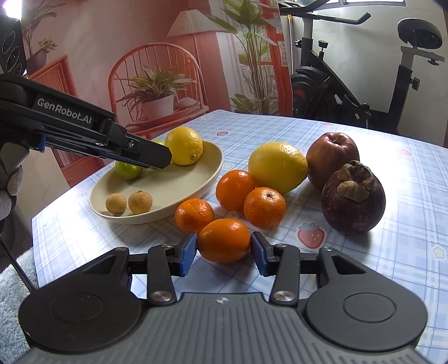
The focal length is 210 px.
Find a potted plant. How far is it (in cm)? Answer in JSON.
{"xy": [154, 90], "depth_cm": 78.6}
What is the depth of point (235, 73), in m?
0.90
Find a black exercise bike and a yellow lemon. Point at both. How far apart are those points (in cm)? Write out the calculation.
Black exercise bike: at (318, 87), depth ~ 93.7 cm
Yellow lemon: at (277, 166), depth ~ 19.5 cm
Gap across the image ~ 67.3 cm
Depth gap = 93.7 - 19.5 = 74.2 cm
Straight-line distance = sqrt(gap across the image**2 + depth gap**2) = sqrt(67.3**2 + 74.2**2) = 100.2 cm
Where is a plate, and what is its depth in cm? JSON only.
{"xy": [171, 185], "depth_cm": 27.9}
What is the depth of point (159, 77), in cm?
76.8
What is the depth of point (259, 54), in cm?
88.9
